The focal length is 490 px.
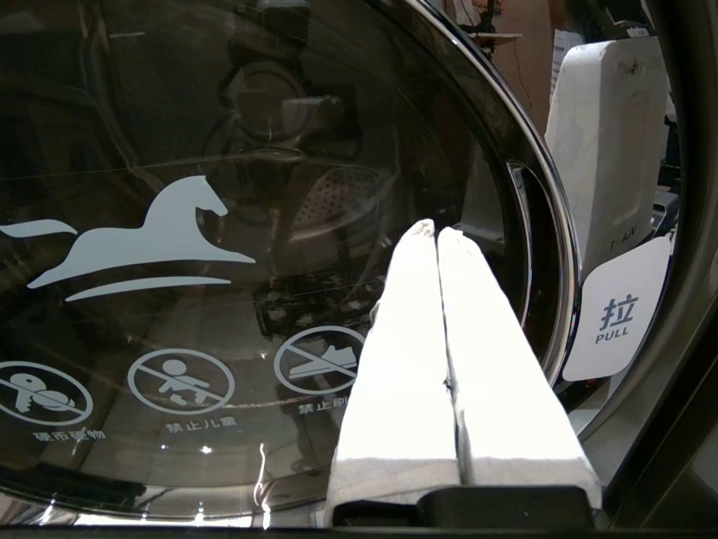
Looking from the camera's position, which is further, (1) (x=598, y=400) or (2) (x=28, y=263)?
(1) (x=598, y=400)

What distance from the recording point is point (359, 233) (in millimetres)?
218

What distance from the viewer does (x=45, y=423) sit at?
0.28m

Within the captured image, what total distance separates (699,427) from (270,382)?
0.38 m

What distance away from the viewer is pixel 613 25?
0.16 metres

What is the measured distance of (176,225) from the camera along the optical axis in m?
0.21

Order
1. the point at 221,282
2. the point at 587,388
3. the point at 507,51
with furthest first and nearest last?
1. the point at 587,388
2. the point at 221,282
3. the point at 507,51

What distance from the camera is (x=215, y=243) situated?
0.22 metres

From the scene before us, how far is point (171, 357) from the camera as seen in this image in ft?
0.84

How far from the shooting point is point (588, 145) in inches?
7.50

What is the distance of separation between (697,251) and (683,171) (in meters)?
0.06

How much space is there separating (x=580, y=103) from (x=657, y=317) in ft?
0.49

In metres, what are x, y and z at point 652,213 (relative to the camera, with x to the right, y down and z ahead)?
(0.136, -0.026, 0.218)

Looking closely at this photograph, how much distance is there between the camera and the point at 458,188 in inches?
8.03

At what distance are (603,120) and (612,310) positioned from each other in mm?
112

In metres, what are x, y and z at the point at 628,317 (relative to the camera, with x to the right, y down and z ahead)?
(0.148, 0.026, 0.258)

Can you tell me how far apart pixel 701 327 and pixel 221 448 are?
0.33 meters

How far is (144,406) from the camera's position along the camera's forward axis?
10.94 inches

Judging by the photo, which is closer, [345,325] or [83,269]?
[83,269]

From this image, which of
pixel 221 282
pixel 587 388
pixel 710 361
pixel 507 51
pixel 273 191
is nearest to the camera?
pixel 507 51

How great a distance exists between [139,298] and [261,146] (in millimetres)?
98

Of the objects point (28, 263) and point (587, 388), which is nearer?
point (28, 263)

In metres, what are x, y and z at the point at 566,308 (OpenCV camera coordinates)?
(0.105, 0.020, 0.240)
